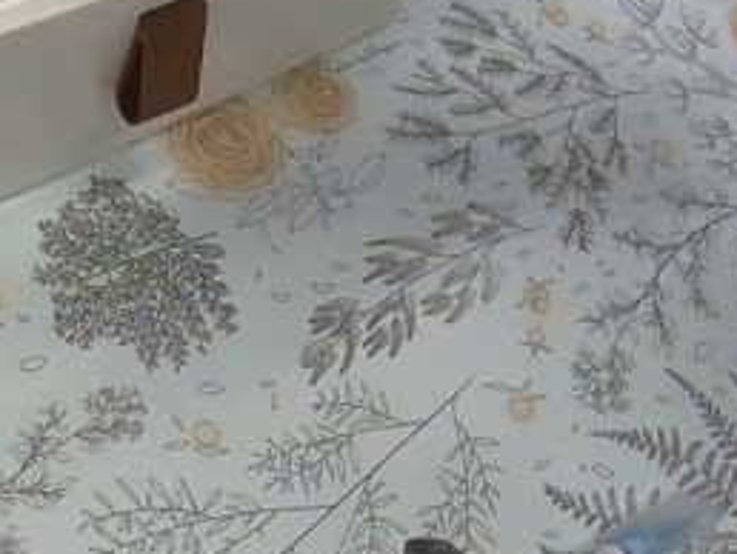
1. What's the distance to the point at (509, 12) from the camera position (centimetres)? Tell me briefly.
Roughly 44.8 cm from the viewpoint.
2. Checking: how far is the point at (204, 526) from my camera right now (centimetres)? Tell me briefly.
Around 30.0 cm.
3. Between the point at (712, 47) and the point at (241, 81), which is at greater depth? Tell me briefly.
The point at (712, 47) is deeper.
